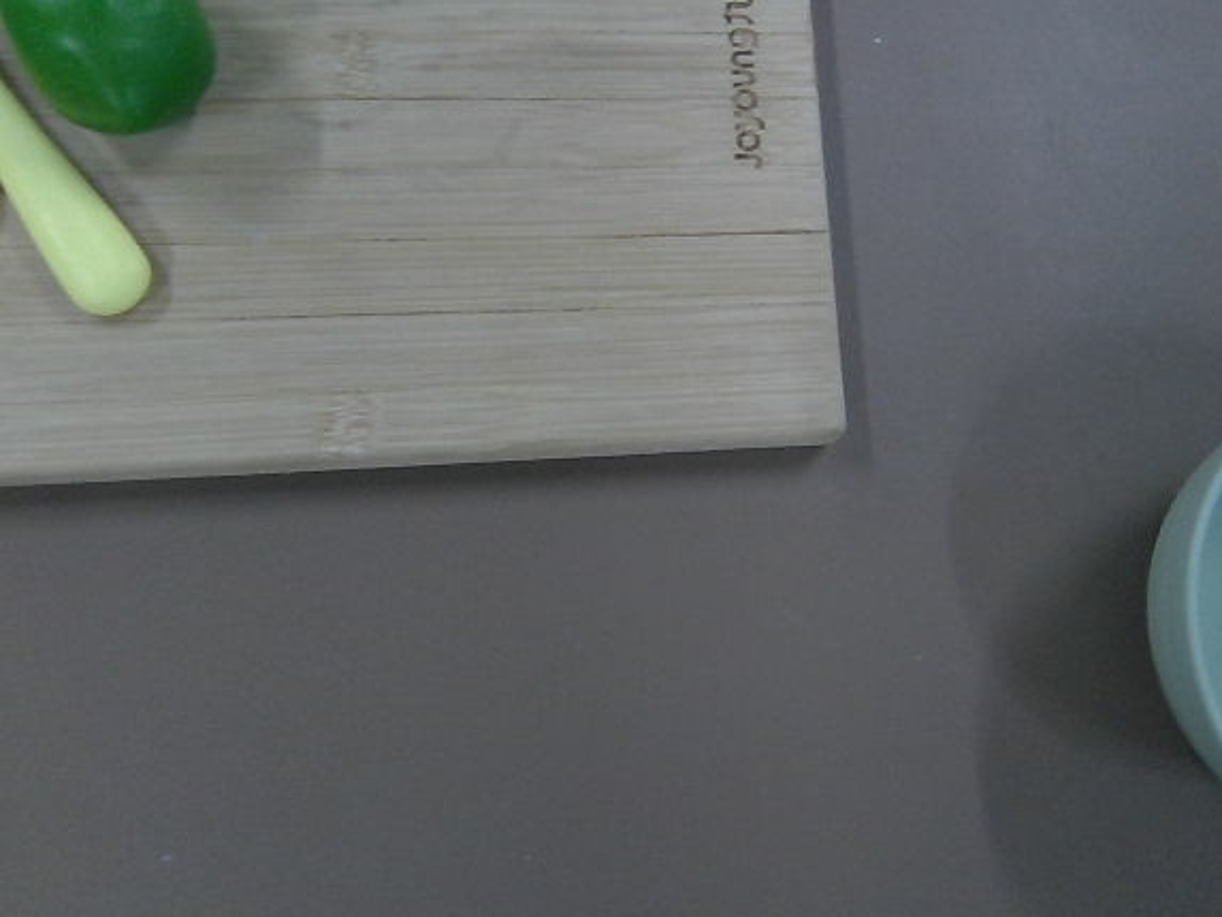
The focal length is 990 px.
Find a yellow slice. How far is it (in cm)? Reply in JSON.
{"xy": [73, 235], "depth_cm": 26.8}
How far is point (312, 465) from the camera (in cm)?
27.9
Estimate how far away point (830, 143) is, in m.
0.330
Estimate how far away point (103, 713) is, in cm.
26.9
